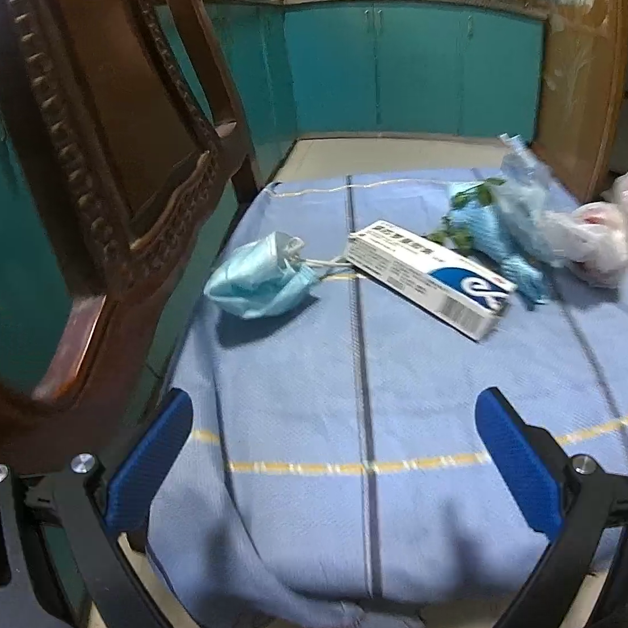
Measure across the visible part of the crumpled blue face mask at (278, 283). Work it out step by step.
Real size ≈ 5.8 cm
Edges: (246, 244), (297, 306)
Size in pixels = √((297 - 246)² + (306 - 244)²) = 80 px
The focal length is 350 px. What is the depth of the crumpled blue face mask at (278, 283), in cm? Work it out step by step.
Distance = focal length · real size / size in pixels = 350 · 5.8 / 80 = 25.4 cm
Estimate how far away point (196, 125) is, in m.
0.256
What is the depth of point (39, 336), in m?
0.366
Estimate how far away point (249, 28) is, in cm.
95.3
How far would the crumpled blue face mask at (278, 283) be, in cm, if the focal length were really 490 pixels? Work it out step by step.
Distance = focal length · real size / size in pixels = 490 · 5.8 / 80 = 35.5 cm
